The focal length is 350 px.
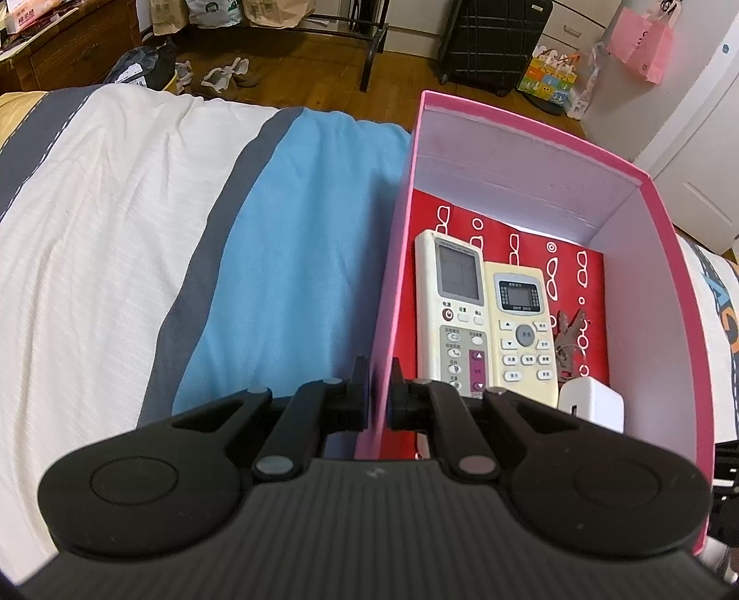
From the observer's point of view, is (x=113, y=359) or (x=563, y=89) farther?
(x=563, y=89)

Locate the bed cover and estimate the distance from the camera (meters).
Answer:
(138,240), 0.238 meters

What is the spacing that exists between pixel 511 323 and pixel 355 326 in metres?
0.109

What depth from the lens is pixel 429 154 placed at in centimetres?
25.2

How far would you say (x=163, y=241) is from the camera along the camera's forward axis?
242 millimetres

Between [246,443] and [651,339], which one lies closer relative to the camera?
[246,443]

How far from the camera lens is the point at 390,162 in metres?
0.321

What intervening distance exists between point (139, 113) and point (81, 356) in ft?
0.990

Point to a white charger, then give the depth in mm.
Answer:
(590,405), 182 mm

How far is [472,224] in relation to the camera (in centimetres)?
26.8

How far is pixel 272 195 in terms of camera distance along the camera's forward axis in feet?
0.909

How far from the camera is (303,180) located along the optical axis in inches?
11.45

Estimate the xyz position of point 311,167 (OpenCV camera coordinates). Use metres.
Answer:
(-0.057, -0.109, 0.300)

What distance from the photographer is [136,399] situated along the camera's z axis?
18.5cm

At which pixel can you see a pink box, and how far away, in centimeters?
(665, 258), 19.4 centimeters

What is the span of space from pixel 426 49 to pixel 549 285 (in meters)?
1.479

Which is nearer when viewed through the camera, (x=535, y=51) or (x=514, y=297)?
(x=514, y=297)

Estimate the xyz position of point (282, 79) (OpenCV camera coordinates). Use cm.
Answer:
(-33.2, -75.8, 106.9)

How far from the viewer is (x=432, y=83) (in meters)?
1.222

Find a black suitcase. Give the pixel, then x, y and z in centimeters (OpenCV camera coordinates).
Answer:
(494, 41), at (46.9, -95.7, 103.8)

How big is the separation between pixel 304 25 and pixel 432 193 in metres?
1.452
